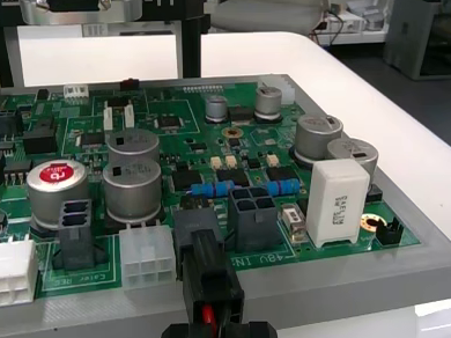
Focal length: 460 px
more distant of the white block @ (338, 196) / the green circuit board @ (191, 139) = green circuit board
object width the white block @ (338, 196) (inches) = 0.6
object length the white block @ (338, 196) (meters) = 0.024
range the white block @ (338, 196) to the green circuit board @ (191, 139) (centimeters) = 8.4
